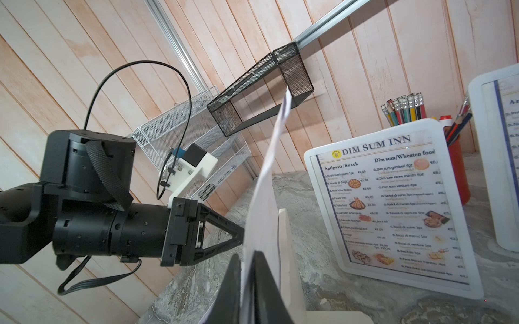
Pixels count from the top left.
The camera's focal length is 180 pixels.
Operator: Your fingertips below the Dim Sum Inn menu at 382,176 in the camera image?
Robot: yes
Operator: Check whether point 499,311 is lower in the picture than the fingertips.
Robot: yes
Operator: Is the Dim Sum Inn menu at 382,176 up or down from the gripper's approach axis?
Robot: down
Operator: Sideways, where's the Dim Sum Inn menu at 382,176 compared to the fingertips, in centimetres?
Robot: 18.3 centimetres to the right
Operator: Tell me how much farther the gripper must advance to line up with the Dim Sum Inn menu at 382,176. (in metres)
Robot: 0.153 metres
